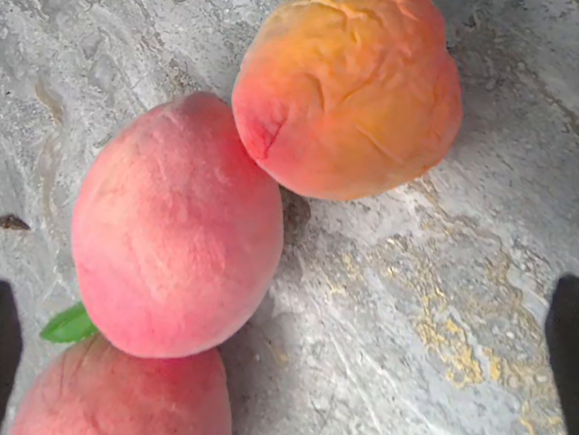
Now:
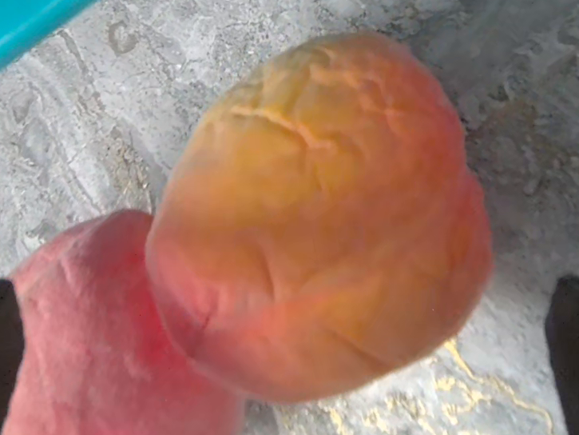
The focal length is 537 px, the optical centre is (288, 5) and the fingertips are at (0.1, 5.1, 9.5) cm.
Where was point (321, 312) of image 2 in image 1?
[354, 118]
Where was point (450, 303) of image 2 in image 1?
[433, 124]
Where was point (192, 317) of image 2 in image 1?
[269, 126]
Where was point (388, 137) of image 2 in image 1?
[398, 13]
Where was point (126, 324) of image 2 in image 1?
[214, 149]
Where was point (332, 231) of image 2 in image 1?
[363, 66]
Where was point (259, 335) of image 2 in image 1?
[313, 135]
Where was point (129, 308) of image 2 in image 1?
[216, 140]
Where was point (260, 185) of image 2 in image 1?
[317, 38]
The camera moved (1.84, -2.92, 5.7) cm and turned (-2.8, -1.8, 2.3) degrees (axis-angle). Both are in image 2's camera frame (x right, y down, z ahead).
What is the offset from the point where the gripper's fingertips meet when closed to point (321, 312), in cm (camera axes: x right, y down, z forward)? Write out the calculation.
In image 1: (354, 118)
Lens distortion: small
Corrected for the turn = (354, 118) rotated by (2.8, 1.8, -2.3) degrees = (374, 88)
Disparity in y = 88 - 312 = -224 px
Pixels from centre = 88 - 5 = 83 px
Depth = (focal length * move down - pixels from centre * move ahead) / disparity = (537 * (-2.92) - 83 * 5.7) / (-224) = (-1568.04 - 473.1) / (-224) = -2041.14 / (-224) = 9.1 cm
Right of the camera ~ 0.6 cm
Down from the camera ~ 4.9 cm
Offset = (right, down, depth) - fingertips = (0.6, 4.9, 9.1) - (0.1, 5.1, 9.5) = (0.5, -0.2, -0.4) cm
Is that point where the fingertips would close? yes
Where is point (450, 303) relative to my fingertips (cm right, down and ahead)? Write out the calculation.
In image 1: (433, 124)
Lens distortion: small
Corrected for the turn = (433, 124) rotated by (2.8, 1.8, -2.3) degrees = (454, 91)
Disparity in y = 91 - 303 = -212 px
Pixels from centre = 91 - 5 = 86 px
Depth = (focal length * move down - pixels from centre * move ahead) / disparity = (537 * (-2.92) - 86 * 5.7) / (-212) = (-1568.04 - 490.2) / (-212) = -2058.24 / (-212) = 9.7 cm
Right of the camera ~ 2.9 cm
Down from the camera ~ 5.0 cm
Offset = (right, down, depth) - fingertips = (2.9, 5.0, 9.7) - (0.1, 5.1, 9.5) = (2.8, -0.1, 0.2) cm
Is that point where the fingertips would close? maybe
